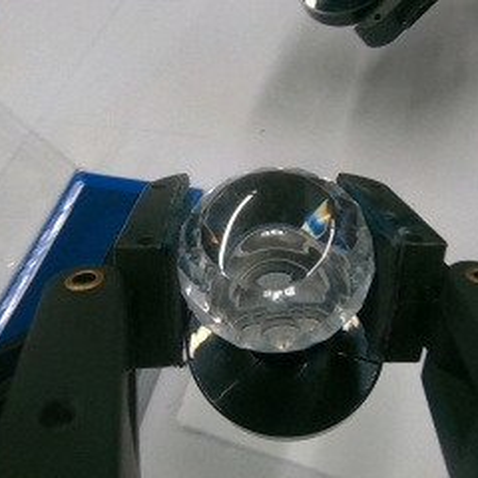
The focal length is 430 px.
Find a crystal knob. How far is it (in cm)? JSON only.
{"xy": [273, 263], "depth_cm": 9.1}
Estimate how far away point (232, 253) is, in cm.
9.2
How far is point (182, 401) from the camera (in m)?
0.195
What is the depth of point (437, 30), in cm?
29.1
